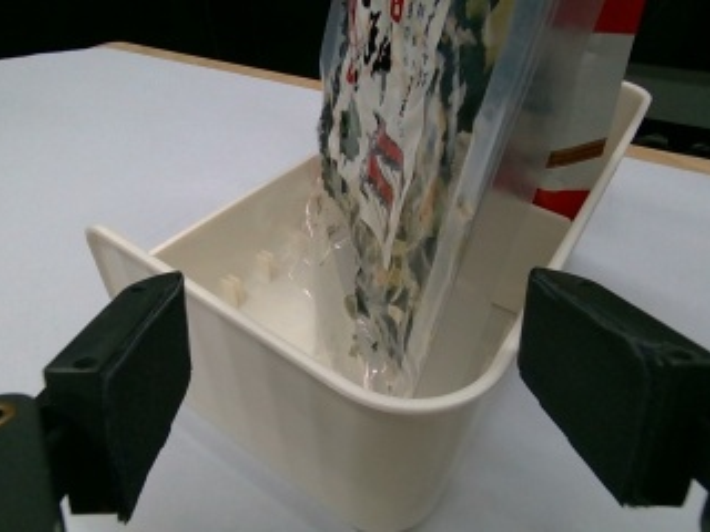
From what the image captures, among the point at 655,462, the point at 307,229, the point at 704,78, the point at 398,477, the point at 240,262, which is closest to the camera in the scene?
the point at 655,462

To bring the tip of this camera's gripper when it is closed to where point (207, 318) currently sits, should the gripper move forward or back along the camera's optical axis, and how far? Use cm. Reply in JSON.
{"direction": "forward", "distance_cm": 2.1}

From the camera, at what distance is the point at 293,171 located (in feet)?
0.828

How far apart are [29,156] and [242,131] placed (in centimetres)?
17.5

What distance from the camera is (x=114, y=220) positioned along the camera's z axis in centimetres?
30.3

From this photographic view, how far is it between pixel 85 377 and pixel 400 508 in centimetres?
11.9

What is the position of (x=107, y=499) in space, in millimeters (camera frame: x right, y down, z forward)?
(-35, 33, 64)

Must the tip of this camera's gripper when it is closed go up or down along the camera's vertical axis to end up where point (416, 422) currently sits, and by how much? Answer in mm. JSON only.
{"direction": "down", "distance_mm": 26}

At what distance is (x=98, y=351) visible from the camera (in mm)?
66

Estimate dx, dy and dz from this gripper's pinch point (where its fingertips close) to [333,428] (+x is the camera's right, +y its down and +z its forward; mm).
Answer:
(-5, 37, 16)

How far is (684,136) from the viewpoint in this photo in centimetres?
185.2

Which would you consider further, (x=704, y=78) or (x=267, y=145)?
(x=704, y=78)

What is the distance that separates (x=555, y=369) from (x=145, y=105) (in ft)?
1.562

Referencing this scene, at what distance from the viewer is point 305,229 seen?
270mm

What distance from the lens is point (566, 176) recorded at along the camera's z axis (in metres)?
0.193

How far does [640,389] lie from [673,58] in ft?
6.275

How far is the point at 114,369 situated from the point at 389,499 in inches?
4.27

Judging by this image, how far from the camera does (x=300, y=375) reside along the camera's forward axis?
10.9 cm

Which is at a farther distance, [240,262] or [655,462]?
[240,262]

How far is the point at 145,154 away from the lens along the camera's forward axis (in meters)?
0.377

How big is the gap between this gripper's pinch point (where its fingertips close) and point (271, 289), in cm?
14.5

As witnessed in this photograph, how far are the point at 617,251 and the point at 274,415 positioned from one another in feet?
0.812

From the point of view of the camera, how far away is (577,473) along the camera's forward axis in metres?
0.193

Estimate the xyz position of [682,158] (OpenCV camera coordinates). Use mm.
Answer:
(278, -92, 434)

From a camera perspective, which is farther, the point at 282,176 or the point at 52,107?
the point at 52,107

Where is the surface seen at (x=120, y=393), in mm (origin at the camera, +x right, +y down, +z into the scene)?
(-33, 18, 65)

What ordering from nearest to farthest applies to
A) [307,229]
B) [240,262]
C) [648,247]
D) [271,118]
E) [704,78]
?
[240,262] → [307,229] → [648,247] → [271,118] → [704,78]
